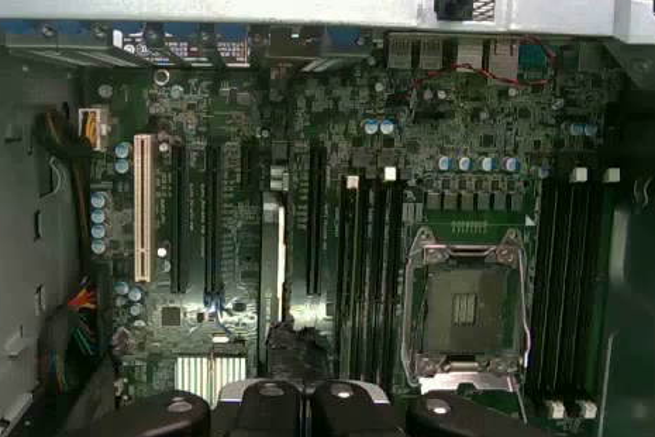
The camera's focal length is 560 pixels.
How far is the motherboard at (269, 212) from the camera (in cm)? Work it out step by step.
Physical size ≈ 20.5 cm
Edges: (90, 196), (601, 242)
Size in pixels = √((601 − 90)² + (242 − 196)²) = 513 px
Distance = focal length × physical size ÷ size in pixels = 560 × 20.5 ÷ 513 = 22.4 cm
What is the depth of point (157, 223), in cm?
21.8
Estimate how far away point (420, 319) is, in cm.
22.4
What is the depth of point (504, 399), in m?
0.23
